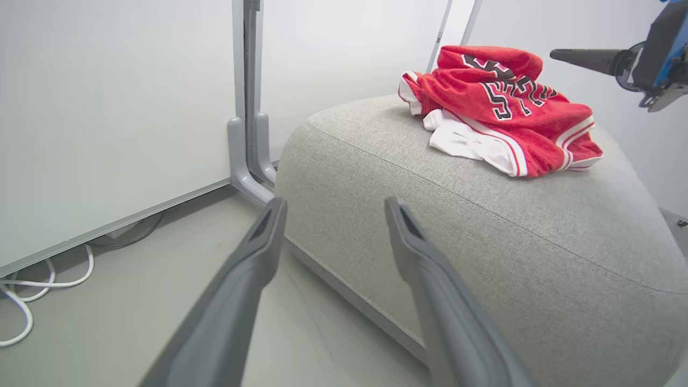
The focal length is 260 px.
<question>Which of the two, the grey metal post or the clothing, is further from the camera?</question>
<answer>The grey metal post</answer>
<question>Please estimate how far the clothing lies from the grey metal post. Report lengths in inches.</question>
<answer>21.8in</answer>
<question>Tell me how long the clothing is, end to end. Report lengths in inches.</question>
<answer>10.8in</answer>
